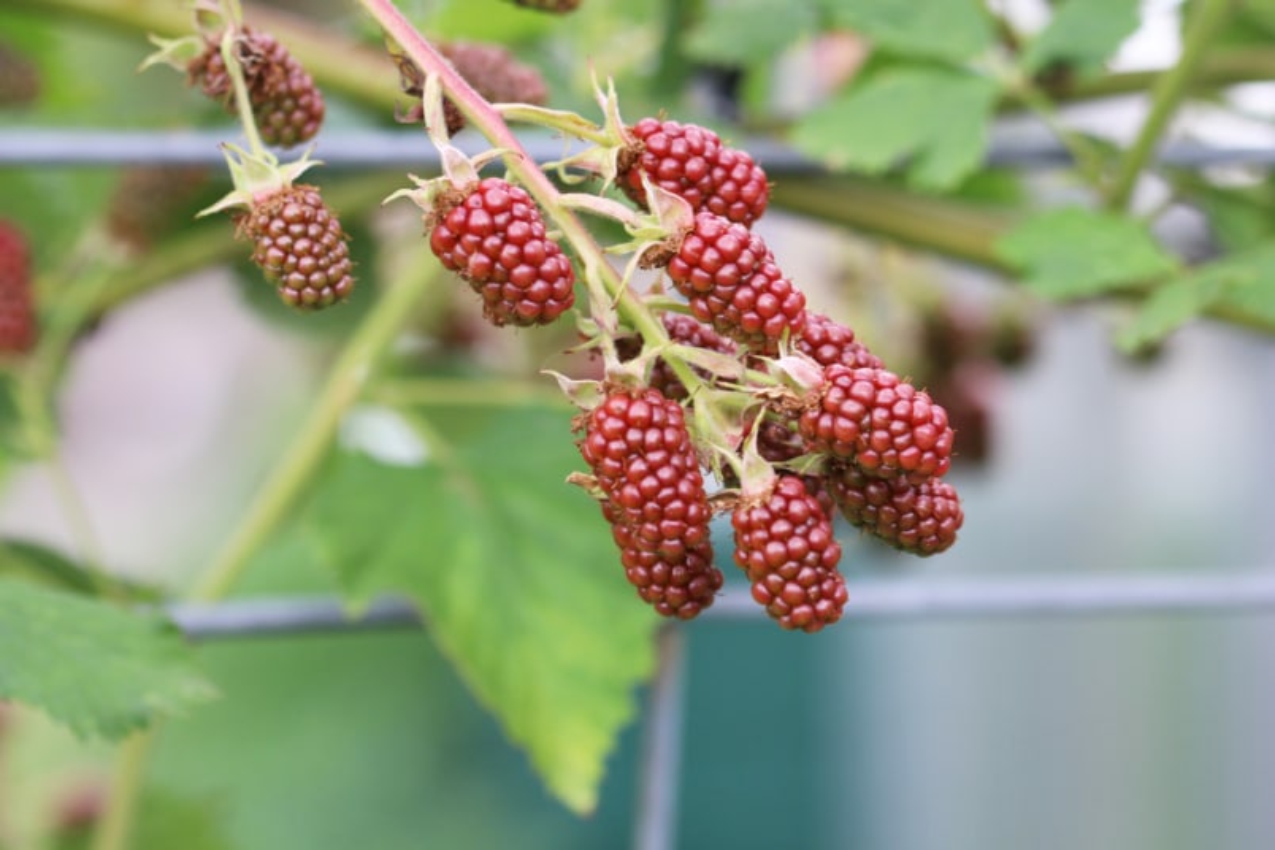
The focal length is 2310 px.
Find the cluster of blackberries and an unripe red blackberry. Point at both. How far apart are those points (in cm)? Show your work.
Cluster of blackberries: at (796, 428), depth ≈ 30.4 cm
Unripe red blackberry: at (654, 498), depth ≈ 29.5 cm
Gap across the image ≈ 2.1 cm
Depth gap = 30.4 - 29.5 = 0.9 cm
Distance = sqrt(gap across the image^2 + depth gap^2) = sqrt(2.1^2 + 0.9^2) = 2.3 cm
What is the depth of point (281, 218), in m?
0.310
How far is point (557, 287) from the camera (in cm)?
29.3
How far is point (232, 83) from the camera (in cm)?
33.3
